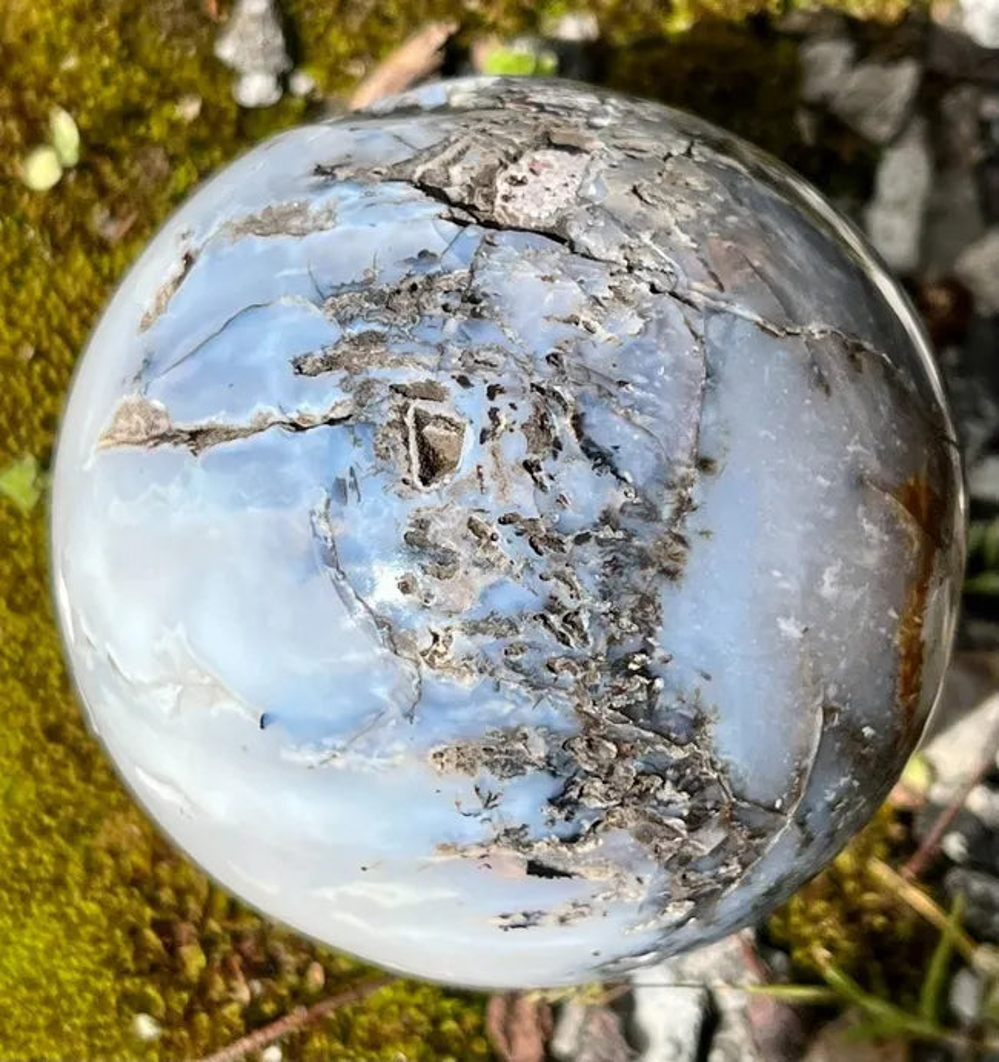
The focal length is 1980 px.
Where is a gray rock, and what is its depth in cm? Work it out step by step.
Pixel: (901, 199)
Edge pixels: (892, 268), (913, 119)
Size in the image = √((913 − 892)² + (268 − 119)²) = 150 px
Actual size ≈ 1.5 cm
Distance from the camera = focal length × actual size ÷ size in the image = 1980 × 1.5 ÷ 150 = 19.8 cm
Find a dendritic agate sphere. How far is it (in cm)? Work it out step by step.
Pixel: (509, 534)
Edge pixels: (66, 429), (945, 632)
Size in the image = √((945 − 66)² + (632 − 429)²) = 902 px
Actual size ≈ 5.7 cm
Distance from the camera = focal length × actual size ÷ size in the image = 1980 × 5.7 ÷ 902 = 12.5 cm
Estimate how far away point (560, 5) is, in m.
0.188
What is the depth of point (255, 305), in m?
0.125
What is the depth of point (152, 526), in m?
0.126
